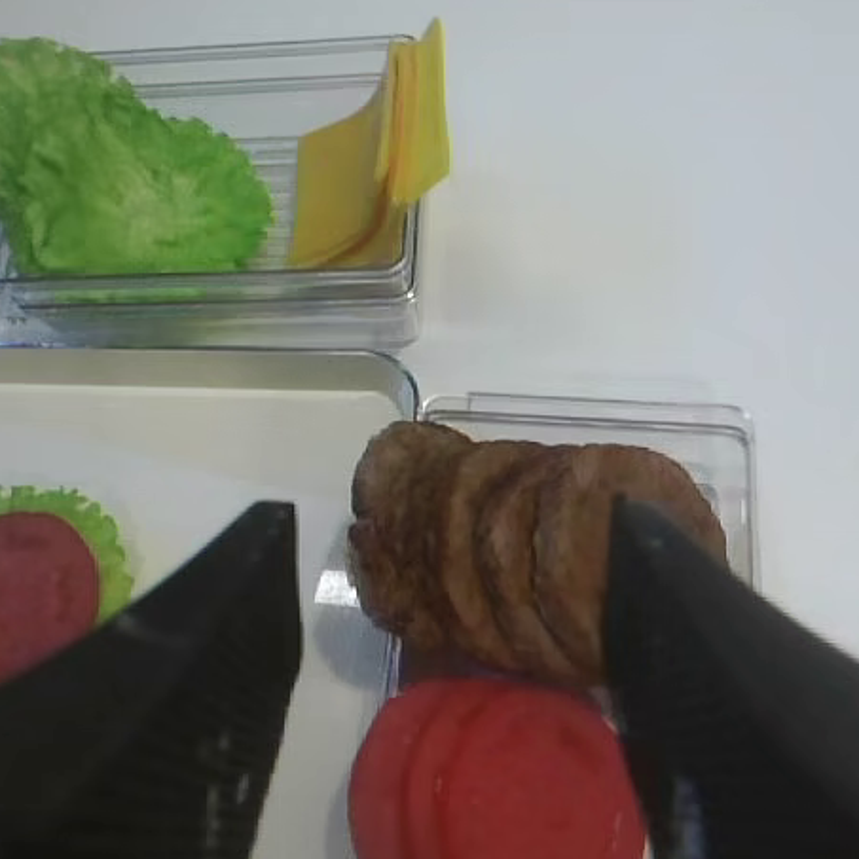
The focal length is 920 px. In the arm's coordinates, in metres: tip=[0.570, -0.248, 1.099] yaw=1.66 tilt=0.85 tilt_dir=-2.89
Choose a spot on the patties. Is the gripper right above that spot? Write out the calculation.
Patties: pixel (516, 552)
Going straight down, the gripper lands at: (569, 741)
Error right in the image ~ -0.014 m
Error up in the image ~ 0.064 m
Image right, in the arm's axes = (cos(yaw), sin(yaw)) = (cos(1.66), sin(1.66)) = (-0.089, 0.996)
Image up, in the arm's axes = (-sin(yaw), cos(yaw)) = (-0.996, -0.089)
Move = error right * image right + error up * image up = -0.014 * (-0.089, 0.996) + 0.064 * (-0.996, -0.089) = (-0.062, -0.020) m
Goal = tip + move = (0.570, -0.248) + (-0.062, -0.020) = (0.508, -0.268) m
Distance to move = sqrt((-0.062)**2 + (-0.020)**2) = 0.065 m
Lined up (within 0.02 m)? 0.065 >= 0.02, so no
